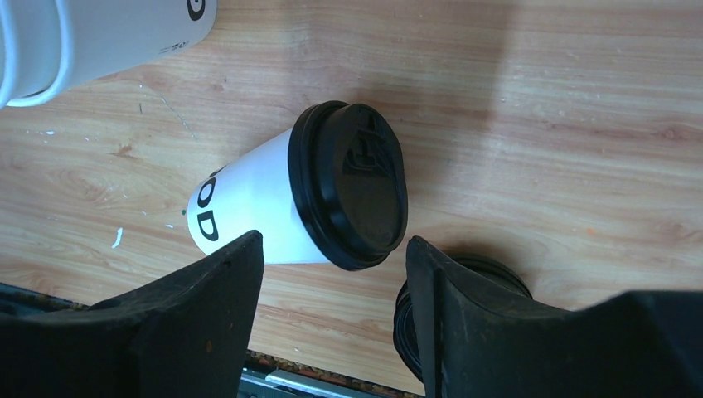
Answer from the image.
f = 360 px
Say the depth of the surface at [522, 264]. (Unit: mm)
about 236 mm
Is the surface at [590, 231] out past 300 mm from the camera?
no
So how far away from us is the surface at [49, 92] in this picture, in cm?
about 13.4 cm
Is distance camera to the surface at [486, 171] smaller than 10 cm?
no
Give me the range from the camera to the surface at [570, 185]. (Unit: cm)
about 20.5 cm
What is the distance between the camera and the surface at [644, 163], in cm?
about 19.0 cm
